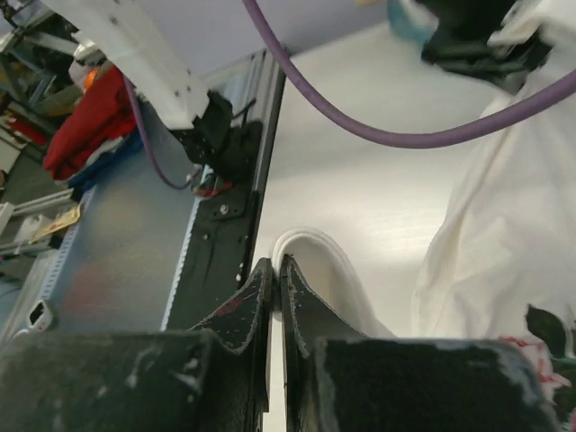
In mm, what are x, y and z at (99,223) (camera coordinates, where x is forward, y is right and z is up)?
(745, -401, -10)

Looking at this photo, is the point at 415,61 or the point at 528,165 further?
the point at 415,61

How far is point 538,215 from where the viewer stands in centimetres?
33.1

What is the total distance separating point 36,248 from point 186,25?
61.1cm

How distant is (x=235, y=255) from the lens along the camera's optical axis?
1.654ft

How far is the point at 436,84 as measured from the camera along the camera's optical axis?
45.7 cm

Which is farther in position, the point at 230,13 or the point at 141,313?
the point at 230,13

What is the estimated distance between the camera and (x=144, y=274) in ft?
1.944

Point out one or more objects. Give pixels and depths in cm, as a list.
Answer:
- t-shirt (504, 234): 33.6 cm

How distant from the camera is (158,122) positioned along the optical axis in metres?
0.801

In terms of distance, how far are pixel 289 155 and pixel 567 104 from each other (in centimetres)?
33.9

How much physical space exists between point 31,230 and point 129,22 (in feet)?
2.390

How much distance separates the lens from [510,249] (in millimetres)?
327

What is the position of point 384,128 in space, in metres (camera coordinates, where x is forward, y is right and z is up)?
(0.469, 0.129, 0.121)

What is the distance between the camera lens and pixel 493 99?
404mm

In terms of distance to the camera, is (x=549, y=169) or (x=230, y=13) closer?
(x=549, y=169)

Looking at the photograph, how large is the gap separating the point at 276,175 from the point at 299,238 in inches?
15.59

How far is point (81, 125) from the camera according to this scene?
81.7cm
